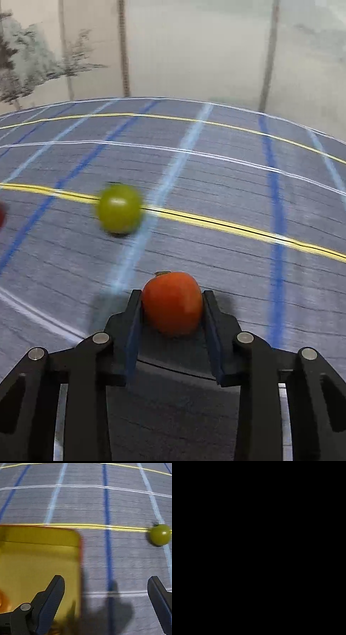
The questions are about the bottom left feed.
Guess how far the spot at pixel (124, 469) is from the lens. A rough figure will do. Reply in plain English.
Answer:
The estimated depth of the spot at pixel (124, 469) from the camera is 33 cm.
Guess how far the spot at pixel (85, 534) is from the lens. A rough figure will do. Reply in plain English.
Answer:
The estimated depth of the spot at pixel (85, 534) from the camera is 23 cm.
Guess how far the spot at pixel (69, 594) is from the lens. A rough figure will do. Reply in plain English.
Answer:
The estimated depth of the spot at pixel (69, 594) from the camera is 19 cm.
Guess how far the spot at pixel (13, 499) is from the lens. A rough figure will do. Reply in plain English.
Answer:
The estimated depth of the spot at pixel (13, 499) from the camera is 27 cm.
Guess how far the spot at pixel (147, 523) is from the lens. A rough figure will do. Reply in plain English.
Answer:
The estimated depth of the spot at pixel (147, 523) from the camera is 25 cm.
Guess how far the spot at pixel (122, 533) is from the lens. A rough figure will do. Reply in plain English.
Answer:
The estimated depth of the spot at pixel (122, 533) from the camera is 24 cm.
